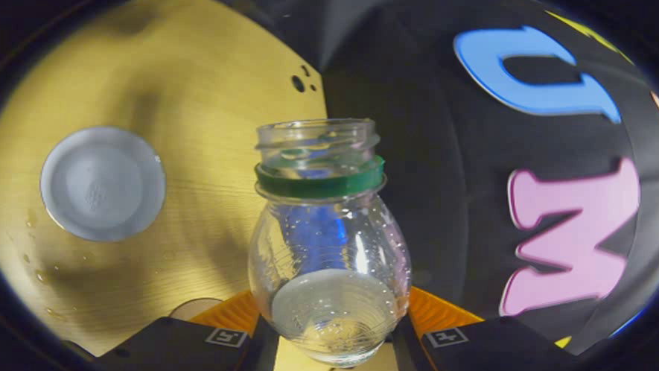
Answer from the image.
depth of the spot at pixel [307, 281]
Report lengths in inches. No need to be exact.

3

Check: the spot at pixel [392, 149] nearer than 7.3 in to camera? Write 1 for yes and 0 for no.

0

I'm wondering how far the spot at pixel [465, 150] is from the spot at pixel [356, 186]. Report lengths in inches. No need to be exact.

13

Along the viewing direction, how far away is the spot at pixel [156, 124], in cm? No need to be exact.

14

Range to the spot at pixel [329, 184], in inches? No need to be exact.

3

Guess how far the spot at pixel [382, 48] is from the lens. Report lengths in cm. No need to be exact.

42

